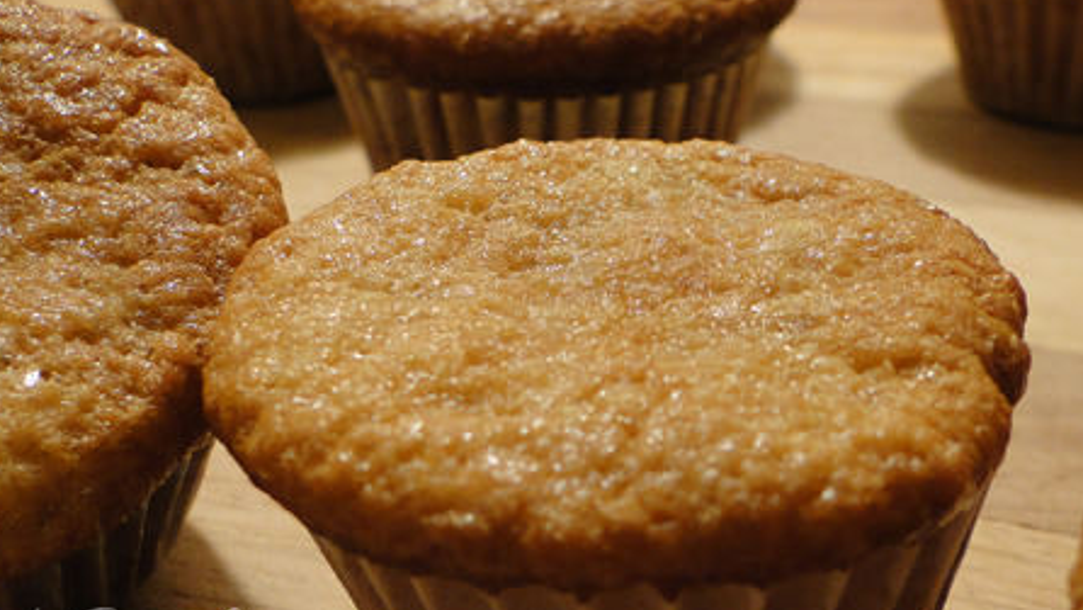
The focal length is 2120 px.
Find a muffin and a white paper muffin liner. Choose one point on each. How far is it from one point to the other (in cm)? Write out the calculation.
Muffin: pixel (545, 18), depth ≈ 30.0 cm
White paper muffin liner: pixel (535, 117), depth ≈ 30.7 cm
Gap in the image plane ≈ 1.4 cm
Depth gap = 30.7 - 30.0 = 0.7 cm
Total distance = sqrt(gap in the image plane^2 + depth gap^2) = sqrt(1.4^2 + 0.7^2) = 1.6 cm
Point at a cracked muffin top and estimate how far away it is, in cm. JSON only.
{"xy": [620, 365], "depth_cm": 20.8}
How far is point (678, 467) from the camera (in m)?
0.198
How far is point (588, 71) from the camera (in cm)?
30.1
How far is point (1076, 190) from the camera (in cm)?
34.4
